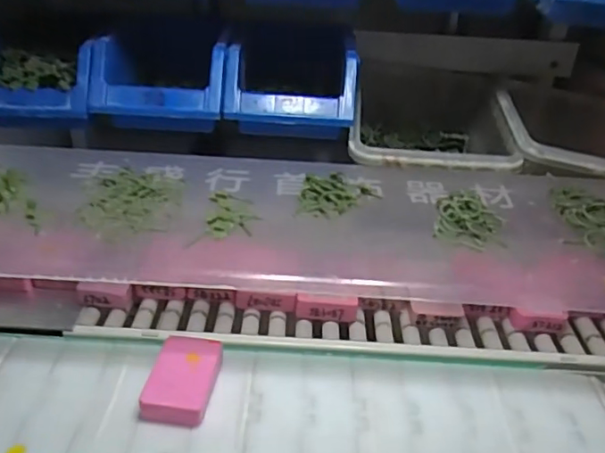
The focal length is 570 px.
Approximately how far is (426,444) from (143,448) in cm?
19.1

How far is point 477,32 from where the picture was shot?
668mm

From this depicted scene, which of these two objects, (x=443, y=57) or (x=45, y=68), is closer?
(x=45, y=68)

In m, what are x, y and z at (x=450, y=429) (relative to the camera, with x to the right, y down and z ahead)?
(0.104, 0.143, 0.401)

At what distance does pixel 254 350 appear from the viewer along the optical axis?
0.46 meters

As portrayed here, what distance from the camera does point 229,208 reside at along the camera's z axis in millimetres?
444

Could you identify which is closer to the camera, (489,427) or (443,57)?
(489,427)

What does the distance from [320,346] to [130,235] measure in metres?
0.18

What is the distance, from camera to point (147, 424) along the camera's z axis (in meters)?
0.39

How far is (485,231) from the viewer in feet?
1.44

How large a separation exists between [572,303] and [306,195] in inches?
10.73

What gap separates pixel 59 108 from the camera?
0.53 m

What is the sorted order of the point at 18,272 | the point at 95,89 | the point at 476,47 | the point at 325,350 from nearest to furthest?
the point at 18,272, the point at 325,350, the point at 95,89, the point at 476,47

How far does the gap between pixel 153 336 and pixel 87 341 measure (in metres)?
0.05

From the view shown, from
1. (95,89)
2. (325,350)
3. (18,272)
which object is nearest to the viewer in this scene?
(18,272)

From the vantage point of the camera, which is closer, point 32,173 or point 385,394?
point 385,394

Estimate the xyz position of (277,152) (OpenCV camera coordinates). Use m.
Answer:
(-0.034, -0.103, 0.794)

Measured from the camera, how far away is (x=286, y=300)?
501 millimetres

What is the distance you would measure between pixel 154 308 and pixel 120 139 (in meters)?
0.34

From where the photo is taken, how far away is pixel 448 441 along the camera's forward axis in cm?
39.3

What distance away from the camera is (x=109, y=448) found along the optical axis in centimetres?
37.3

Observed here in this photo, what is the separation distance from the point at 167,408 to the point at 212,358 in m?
0.05

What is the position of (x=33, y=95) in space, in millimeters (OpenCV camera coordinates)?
(-253, -123, 534)
